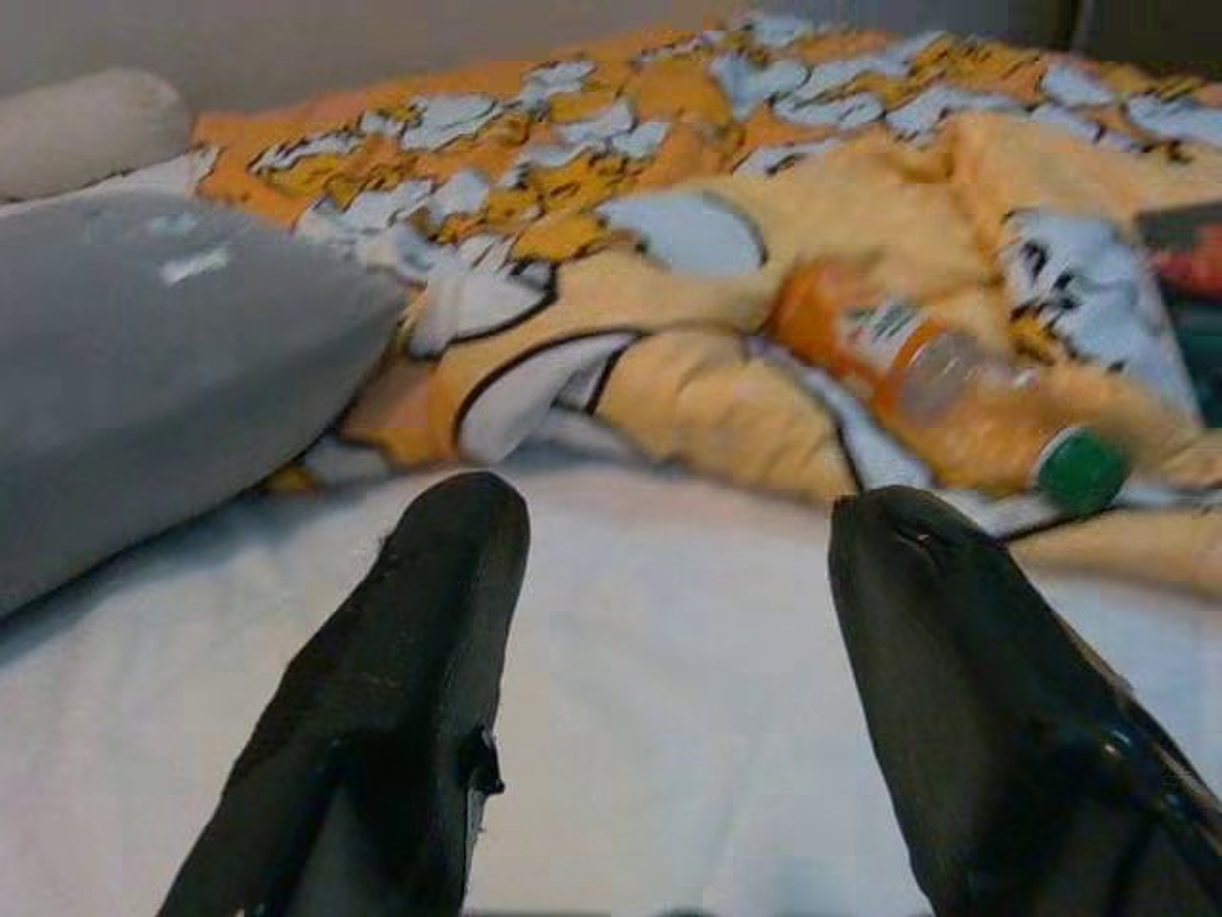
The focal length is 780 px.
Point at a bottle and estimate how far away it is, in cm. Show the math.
Location: (978, 415)
Edge pixels: (802, 266), (1091, 512)
Span in pixels = √((1091 - 802)² + (512 - 266)²) = 380 px
Physical span ≈ 17.4 cm
Depth = focal length · physical span / span in pixels = 780 · 17.4 / 380 = 35.7 cm
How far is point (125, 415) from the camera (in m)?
0.322
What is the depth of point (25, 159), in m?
0.864
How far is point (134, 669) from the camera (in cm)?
33.1
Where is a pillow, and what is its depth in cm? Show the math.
Location: (79, 132)
Edge pixels: (76, 80), (101, 178)
Span in pixels = √((101 - 76)² + (178 - 80)²) = 101 px
Physical span ≈ 12.1 cm
Depth = focal length · physical span / span in pixels = 780 · 12.1 / 101 = 93.4 cm
